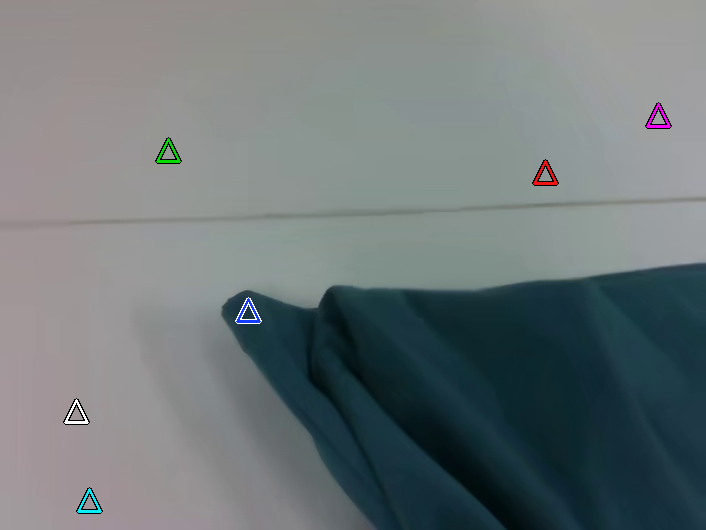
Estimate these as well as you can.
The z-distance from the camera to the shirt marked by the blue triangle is 10.6 inches.
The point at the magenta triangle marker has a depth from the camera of 18.2 inches.
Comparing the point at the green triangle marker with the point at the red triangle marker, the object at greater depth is the point at the red triangle marker.
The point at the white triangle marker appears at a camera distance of 9.1 inches.
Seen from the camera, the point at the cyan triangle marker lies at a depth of 8.4 inches.
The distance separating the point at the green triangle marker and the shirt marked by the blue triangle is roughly 4.1 inches.
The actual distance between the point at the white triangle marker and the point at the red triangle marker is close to 10.9 inches.
